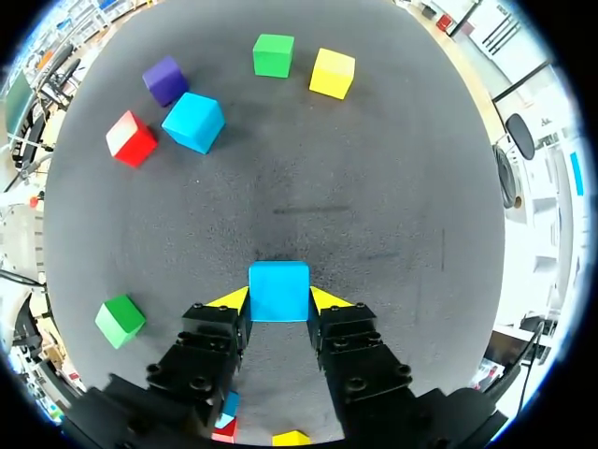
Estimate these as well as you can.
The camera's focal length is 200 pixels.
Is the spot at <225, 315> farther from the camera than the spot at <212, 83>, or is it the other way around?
The spot at <212, 83> is deeper.
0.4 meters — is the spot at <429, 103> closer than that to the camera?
yes
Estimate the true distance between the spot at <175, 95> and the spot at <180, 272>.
About 0.150 meters.
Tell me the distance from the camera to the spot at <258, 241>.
Looks like 0.129 meters.
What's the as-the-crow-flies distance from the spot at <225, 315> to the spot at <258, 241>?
0.065 meters or so.
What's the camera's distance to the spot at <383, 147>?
The depth is 0.141 meters.
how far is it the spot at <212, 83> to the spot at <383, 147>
The distance is about 0.158 meters.
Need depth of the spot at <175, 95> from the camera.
I'd estimate 0.130 meters.
